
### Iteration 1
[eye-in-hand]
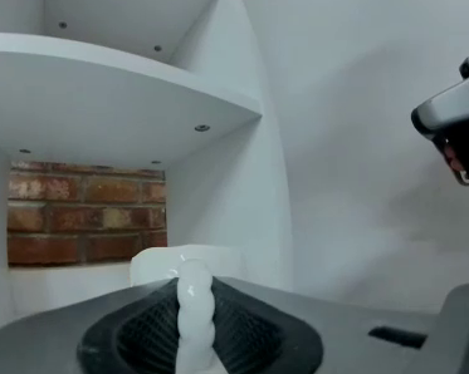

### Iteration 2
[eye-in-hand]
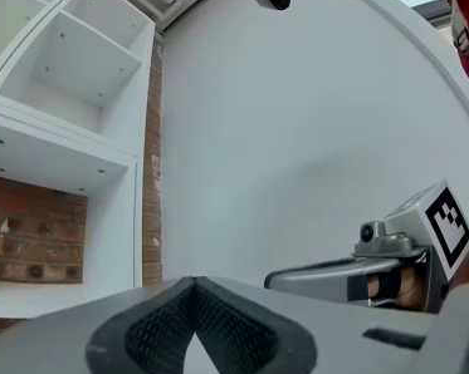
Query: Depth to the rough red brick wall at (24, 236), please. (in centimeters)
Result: Approx. 28.8 centimetres.
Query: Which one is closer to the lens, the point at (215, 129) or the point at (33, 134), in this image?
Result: The point at (33, 134).
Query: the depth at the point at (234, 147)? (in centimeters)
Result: Approx. 66.7 centimetres.
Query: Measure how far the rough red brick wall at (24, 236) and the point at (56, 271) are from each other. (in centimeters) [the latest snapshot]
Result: Approx. 13.0 centimetres.
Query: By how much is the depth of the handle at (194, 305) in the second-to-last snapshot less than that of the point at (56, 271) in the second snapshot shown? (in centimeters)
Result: 25.1 centimetres.
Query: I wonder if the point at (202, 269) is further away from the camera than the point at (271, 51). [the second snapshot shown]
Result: No.
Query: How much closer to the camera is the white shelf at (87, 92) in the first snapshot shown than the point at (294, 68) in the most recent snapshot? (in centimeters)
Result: 53.5 centimetres.
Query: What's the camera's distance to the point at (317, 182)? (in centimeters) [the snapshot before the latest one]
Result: Approx. 49.7 centimetres.
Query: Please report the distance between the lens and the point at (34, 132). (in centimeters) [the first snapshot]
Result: Approx. 11.4 centimetres.
